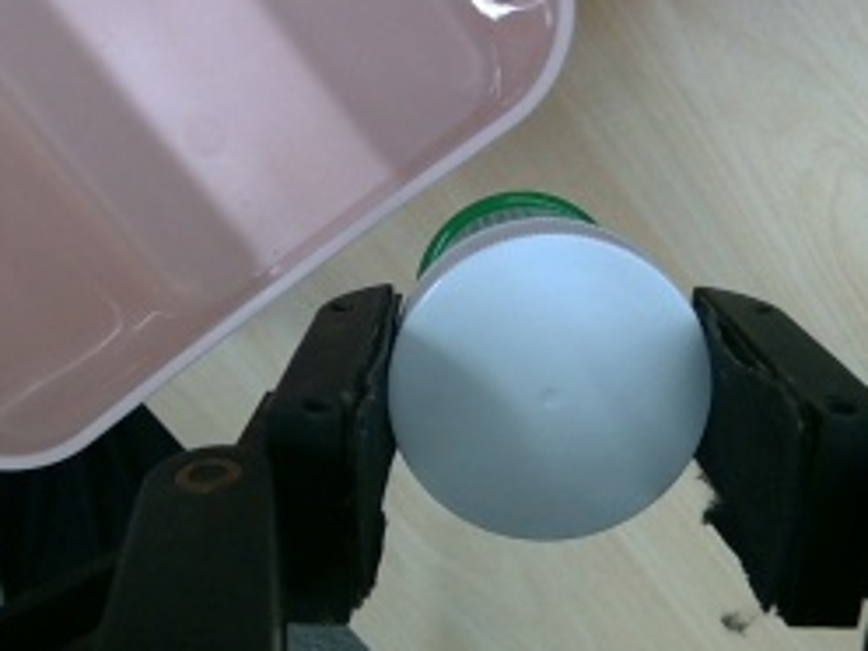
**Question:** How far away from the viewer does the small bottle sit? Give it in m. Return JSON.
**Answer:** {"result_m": 0.091}

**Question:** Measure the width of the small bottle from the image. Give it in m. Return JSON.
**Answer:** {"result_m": 0.038}

